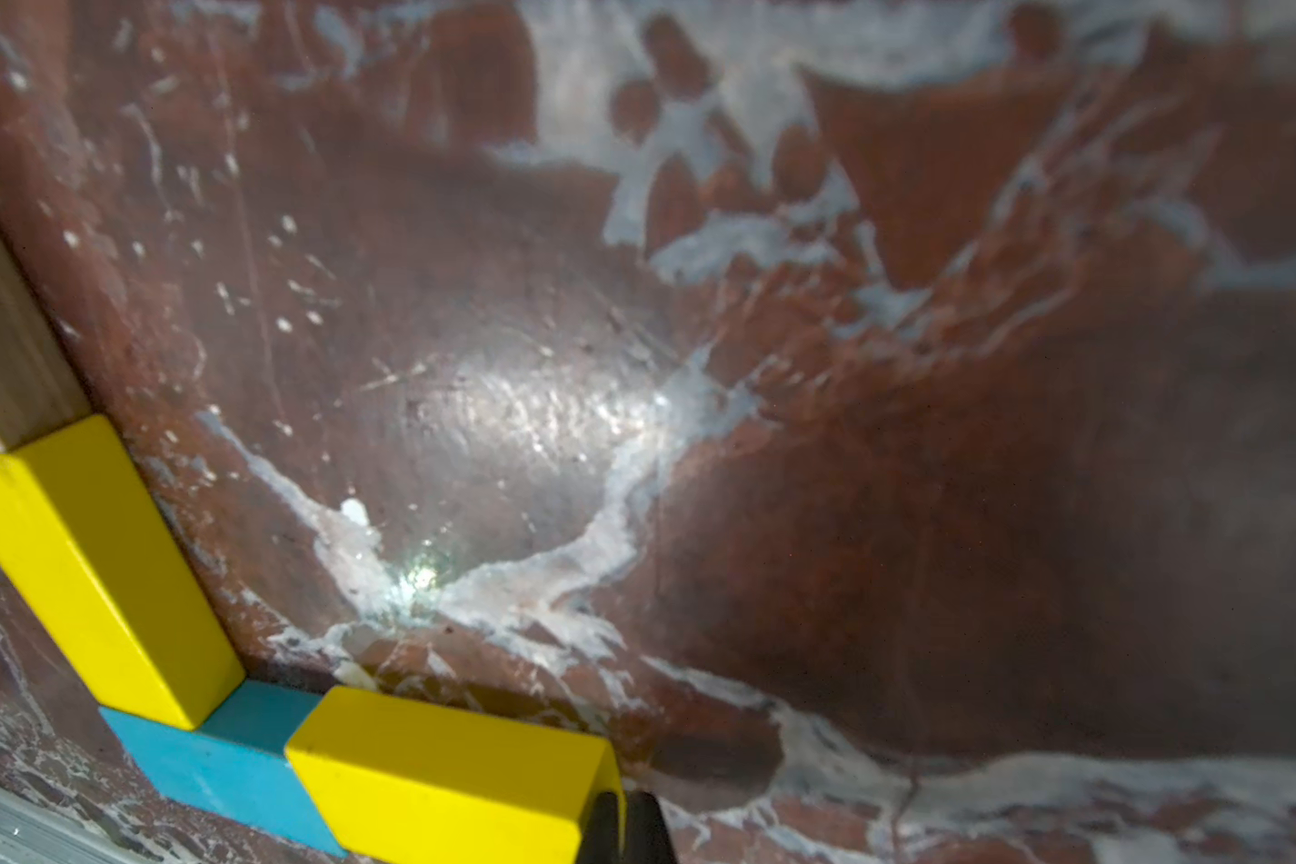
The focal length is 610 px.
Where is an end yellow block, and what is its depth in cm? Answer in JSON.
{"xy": [54, 502], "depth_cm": 10.1}
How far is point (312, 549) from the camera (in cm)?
10.6
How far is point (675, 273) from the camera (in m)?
0.062
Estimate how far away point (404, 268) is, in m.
0.073
